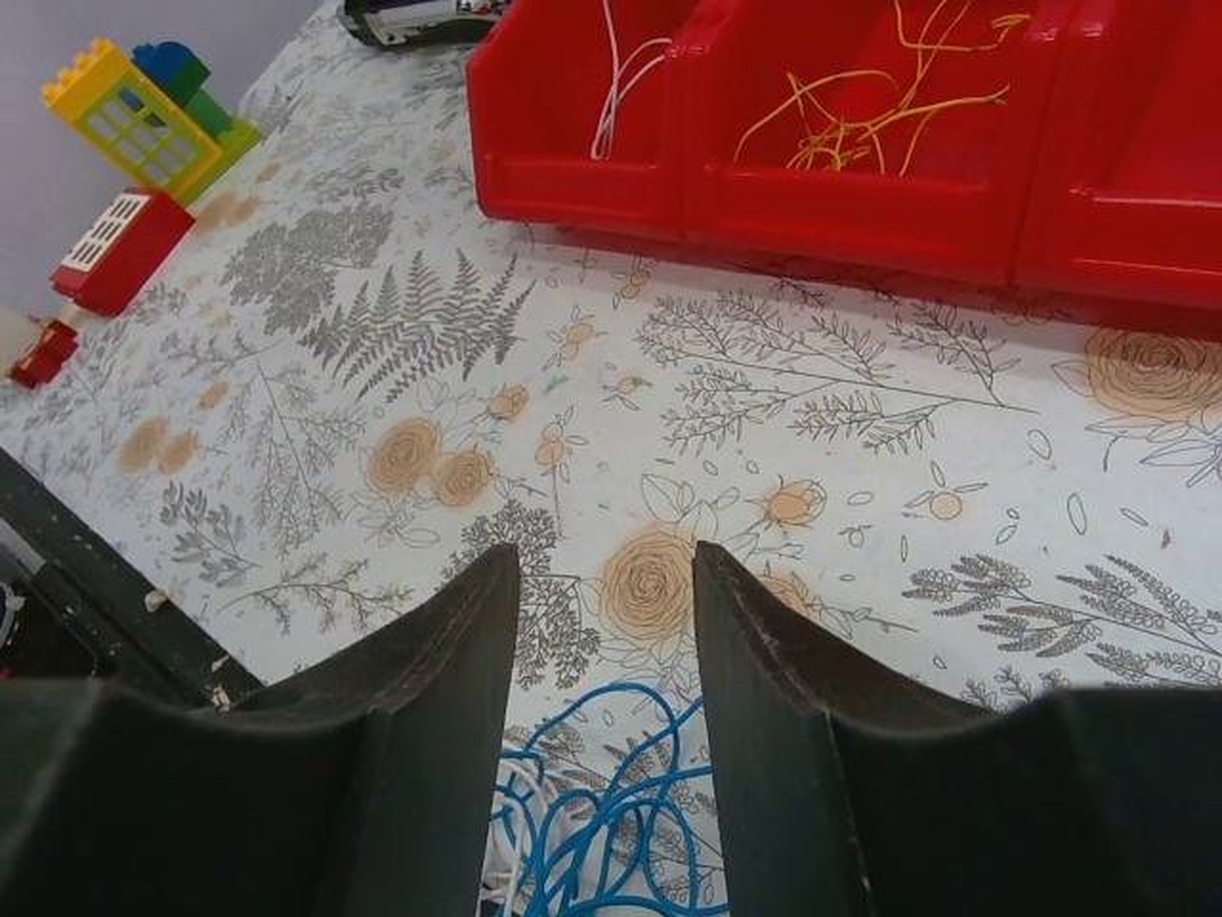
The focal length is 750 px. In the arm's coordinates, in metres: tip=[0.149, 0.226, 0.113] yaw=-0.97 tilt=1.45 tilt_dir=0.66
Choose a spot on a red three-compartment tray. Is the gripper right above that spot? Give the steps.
Red three-compartment tray: at (1079, 186)
Spot straight below the gripper: (749, 694)
Gap right in the image ≈ 0.120 m
Gap up in the image ≈ 0.114 m
Image right, in the arm's axes = (cos(yaw), sin(yaw)) = (cos(-0.97), sin(-0.97)) = (0.565, -0.825)
Image up, in the arm's axes = (-sin(yaw), cos(yaw)) = (0.825, 0.565)
Move = gap right * image right + gap up * image up = 0.120 * (0.565, -0.825) + 0.114 * (0.825, 0.565) = (0.162, -0.035) m
Target = tip + move = (0.149, 0.226) + (0.162, -0.035) = (0.311, 0.191) m
Length of the move = sqrt(0.162^2 + (-0.035)^2) = 0.166 m
Lined up (within 0.02 m)? 0.166 >= 0.02, so no
